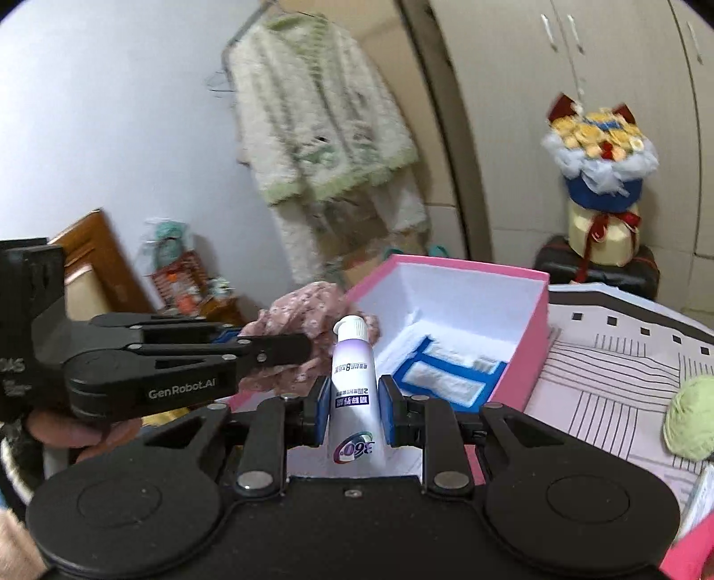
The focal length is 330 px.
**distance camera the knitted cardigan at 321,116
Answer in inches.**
roughly 35 inches

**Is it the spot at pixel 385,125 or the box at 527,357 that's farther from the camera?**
the spot at pixel 385,125

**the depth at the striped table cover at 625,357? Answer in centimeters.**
roughly 29 centimeters

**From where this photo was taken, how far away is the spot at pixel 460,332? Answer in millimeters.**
roughly 423 millimeters

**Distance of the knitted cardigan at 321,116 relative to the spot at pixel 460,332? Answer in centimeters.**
roughly 81 centimeters

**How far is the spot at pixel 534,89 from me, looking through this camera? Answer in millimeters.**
roughly 644 millimeters

